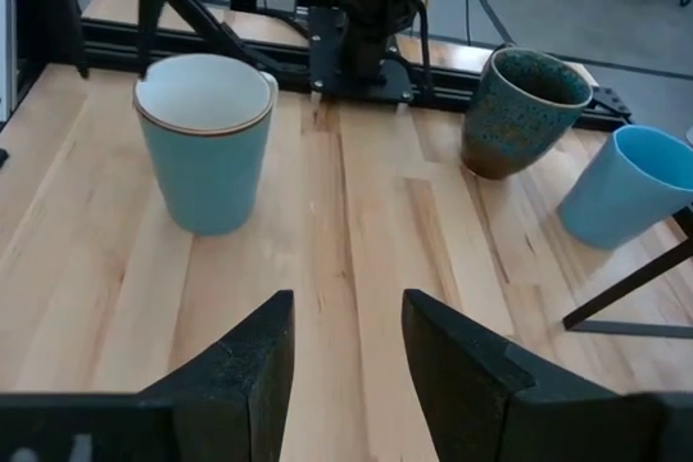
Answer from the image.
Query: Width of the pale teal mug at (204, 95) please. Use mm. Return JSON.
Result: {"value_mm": 83}
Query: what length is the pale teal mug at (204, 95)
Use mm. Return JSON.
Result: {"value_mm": 133}
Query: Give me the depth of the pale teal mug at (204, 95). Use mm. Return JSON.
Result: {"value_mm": 287}
